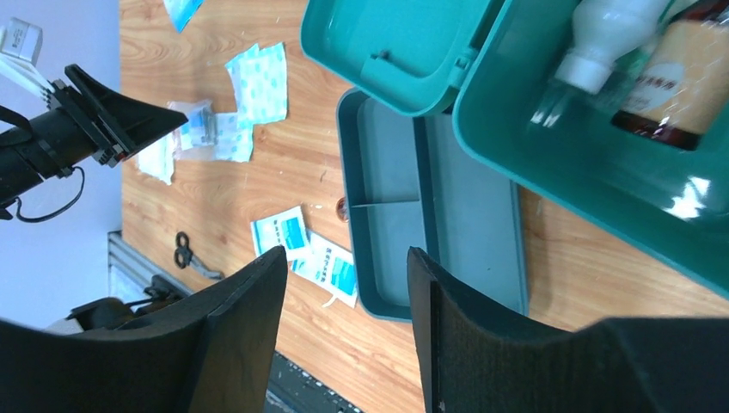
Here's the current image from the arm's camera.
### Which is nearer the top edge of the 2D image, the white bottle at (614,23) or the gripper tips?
the white bottle at (614,23)

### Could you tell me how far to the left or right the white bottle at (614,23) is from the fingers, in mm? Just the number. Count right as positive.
146

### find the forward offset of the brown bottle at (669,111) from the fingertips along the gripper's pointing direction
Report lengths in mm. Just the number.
81

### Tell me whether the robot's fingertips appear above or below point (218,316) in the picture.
above

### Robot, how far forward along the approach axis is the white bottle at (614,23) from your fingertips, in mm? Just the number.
127

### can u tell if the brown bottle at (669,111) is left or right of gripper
right

